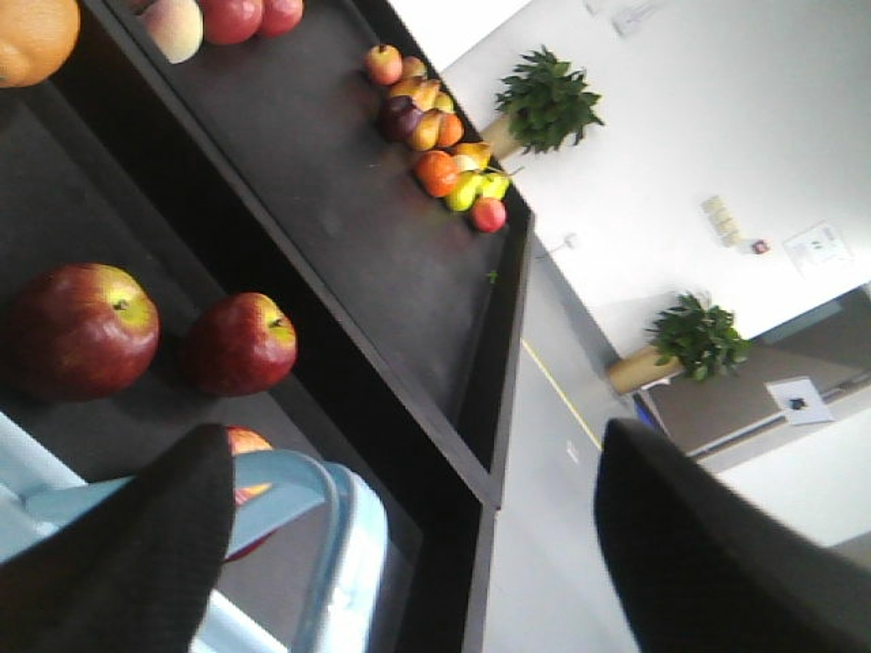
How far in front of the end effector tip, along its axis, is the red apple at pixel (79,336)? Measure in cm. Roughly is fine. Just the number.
23
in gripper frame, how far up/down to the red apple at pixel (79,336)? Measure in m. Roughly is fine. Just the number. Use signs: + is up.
-0.08
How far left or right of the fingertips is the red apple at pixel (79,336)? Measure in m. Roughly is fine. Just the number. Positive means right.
-0.18
